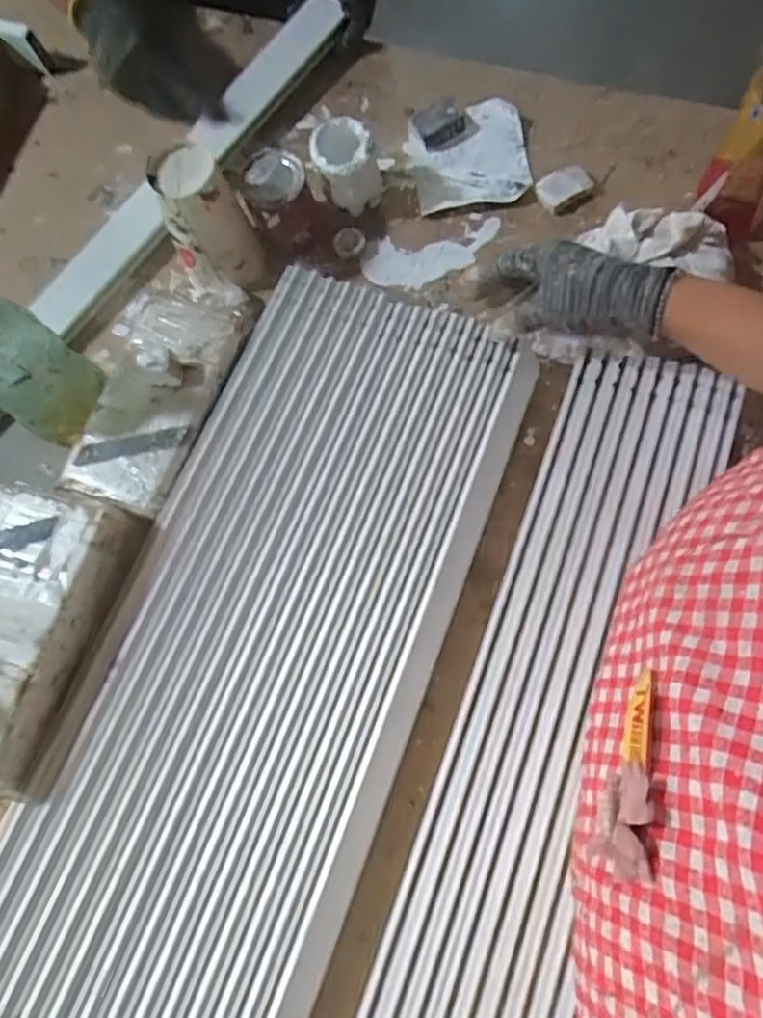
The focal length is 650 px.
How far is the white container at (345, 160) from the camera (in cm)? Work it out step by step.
Edges: (349, 116), (349, 214)
Physical size ≈ 9.9 cm
Apparent size = 214 - 116 = 98 px
Depth = focal length · physical size / apparent size = 650 · 9.9 / 98 = 65.7 cm
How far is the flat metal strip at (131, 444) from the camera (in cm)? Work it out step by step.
Edges: (74, 456), (188, 434)
Physical size ≈ 10.1 cm
Apparent size = √((188 - 74)² + (456 - 434)²) = 116 px
Depth = focal length · physical size / apparent size = 650 · 10.1 / 116 = 56.6 cm
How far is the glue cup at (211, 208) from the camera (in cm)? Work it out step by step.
Edges: (170, 149), (253, 290)
Physical size ≈ 15.7 cm
Apparent size = √((253 - 170)² + (290 - 149)²) = 164 px
Depth = focal length · physical size / apparent size = 650 · 15.7 / 164 = 62.2 cm
